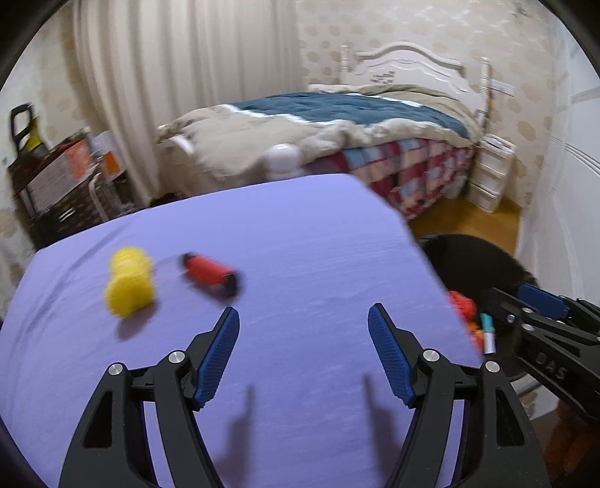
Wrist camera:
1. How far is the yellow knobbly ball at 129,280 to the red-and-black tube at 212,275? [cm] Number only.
7.7
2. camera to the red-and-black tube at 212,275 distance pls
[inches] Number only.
7.2
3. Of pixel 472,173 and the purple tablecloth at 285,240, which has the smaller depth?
purple tablecloth at 285,240
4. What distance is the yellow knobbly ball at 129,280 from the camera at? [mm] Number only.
155
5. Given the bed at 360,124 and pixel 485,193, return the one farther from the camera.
pixel 485,193
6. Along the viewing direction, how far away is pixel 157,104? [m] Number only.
1.223
